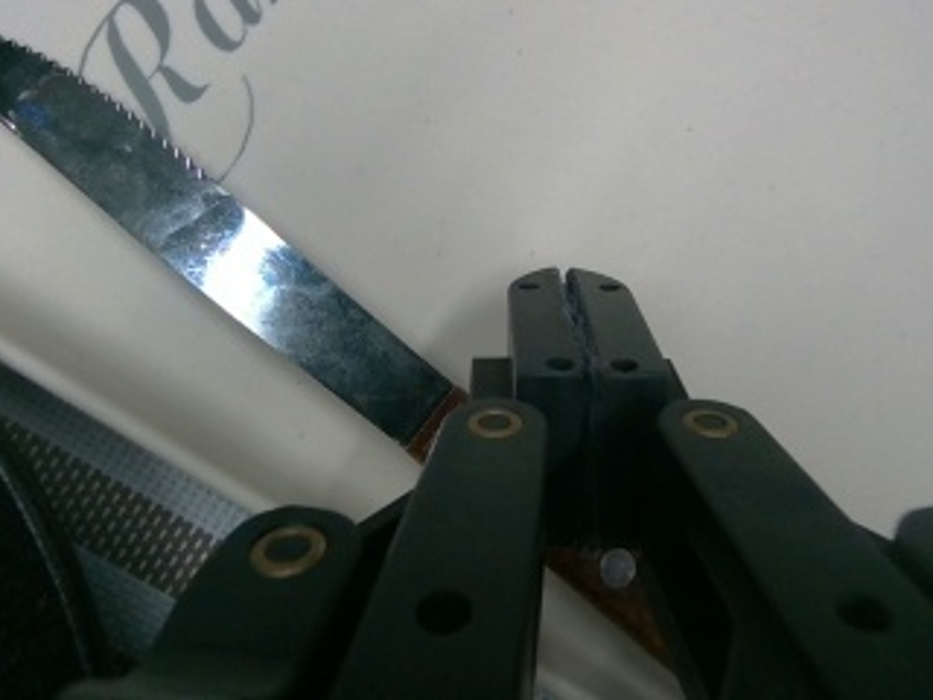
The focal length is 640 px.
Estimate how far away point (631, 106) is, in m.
0.118
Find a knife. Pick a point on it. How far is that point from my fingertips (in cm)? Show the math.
Where the fingertips would meet: at (575, 361), depth ≈ 11.2 cm
Knife: at (138, 179), depth ≈ 10.7 cm
Ahead = object depth - fingertip depth = 10.7 - 11.2 = -0.5 cm
Right of the fingertips ≈ -7.4 cm
Down from the fingertips ≈ -3.1 cm
Distance = sqrt(ahead^2 + right^2 + down^2) = sqrt((-0.5)^2 + (-7.4)^2 + (-3.1)^2) = 8.0 cm
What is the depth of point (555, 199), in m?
0.115
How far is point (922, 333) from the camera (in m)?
0.121
